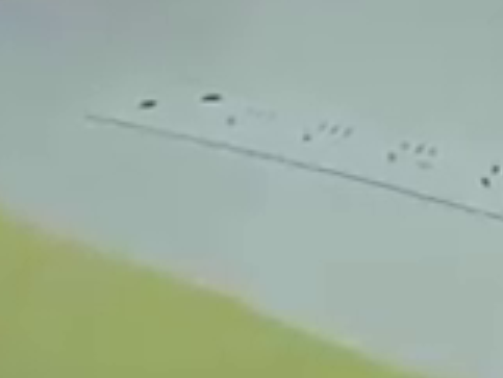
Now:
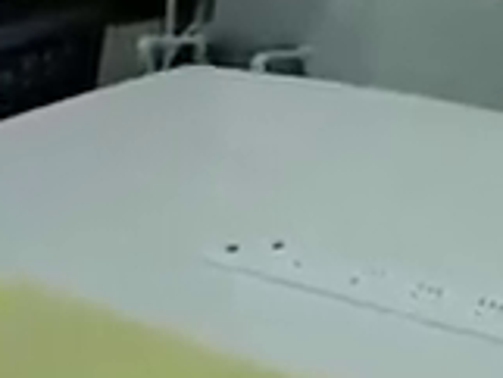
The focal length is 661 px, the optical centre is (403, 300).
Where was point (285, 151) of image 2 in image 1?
[261, 8]
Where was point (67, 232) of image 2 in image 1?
out of view
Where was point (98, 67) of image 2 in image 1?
out of view
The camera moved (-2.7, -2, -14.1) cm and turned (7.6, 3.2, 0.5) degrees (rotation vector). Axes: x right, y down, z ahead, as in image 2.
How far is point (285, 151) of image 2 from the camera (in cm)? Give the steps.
In image 1: (261, 8)
Lens distortion: too large to triangulate
Depth by eye ≈ 66.5 cm
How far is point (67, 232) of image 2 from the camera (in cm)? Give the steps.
In image 1: out of view, so can't triangulate
Depth by eye ≈ 45.4 cm
